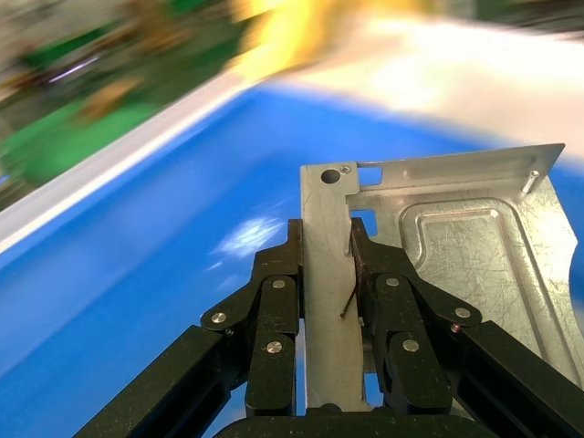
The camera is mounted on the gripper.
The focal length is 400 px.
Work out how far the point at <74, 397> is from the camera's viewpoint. 27.9 cm
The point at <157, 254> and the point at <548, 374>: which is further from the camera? The point at <157, 254>
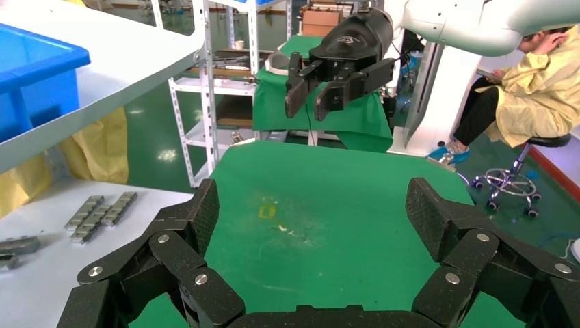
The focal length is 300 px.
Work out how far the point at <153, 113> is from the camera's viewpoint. 256.0 cm
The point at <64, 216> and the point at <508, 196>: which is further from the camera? The point at <508, 196>
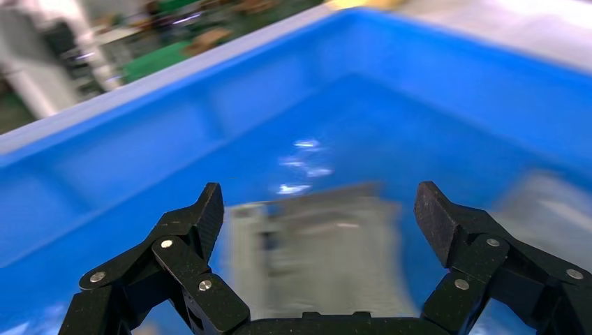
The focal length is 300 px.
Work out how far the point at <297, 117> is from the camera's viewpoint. 32.4 cm
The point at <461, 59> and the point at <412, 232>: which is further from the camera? The point at <461, 59>
